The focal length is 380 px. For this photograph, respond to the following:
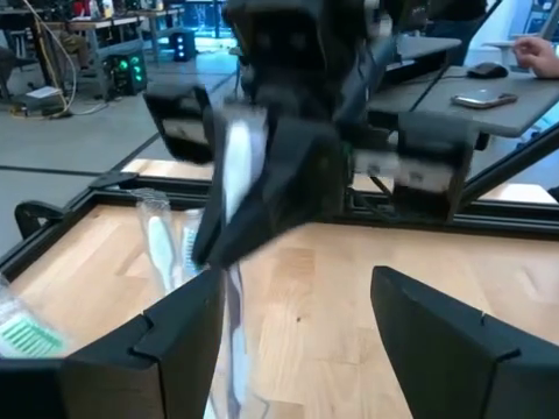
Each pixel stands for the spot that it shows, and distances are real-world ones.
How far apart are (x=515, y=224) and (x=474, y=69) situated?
0.760 meters

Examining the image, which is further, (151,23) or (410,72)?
(151,23)

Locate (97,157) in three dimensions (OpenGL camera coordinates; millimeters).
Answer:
(-1421, 403, -2863)

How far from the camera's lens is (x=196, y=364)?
77 mm

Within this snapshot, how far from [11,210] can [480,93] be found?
2.444 metres

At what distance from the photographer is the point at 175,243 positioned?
8.75 inches

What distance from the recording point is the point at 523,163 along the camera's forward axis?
0.474 metres

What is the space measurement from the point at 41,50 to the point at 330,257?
14.505 feet

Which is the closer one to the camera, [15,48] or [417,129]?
[417,129]

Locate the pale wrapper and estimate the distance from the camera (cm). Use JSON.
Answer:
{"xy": [233, 151], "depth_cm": 17.3}

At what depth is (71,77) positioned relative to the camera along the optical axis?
3.946m

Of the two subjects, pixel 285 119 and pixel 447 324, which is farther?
pixel 285 119

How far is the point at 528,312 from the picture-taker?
15.72 inches

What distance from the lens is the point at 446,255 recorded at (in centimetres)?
48.2

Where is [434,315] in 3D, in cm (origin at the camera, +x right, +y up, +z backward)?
(3.0, -2.1, -7.5)

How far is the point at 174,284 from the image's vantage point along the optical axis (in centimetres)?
21.8

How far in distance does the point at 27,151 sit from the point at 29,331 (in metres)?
3.417

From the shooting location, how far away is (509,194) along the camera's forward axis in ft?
1.983
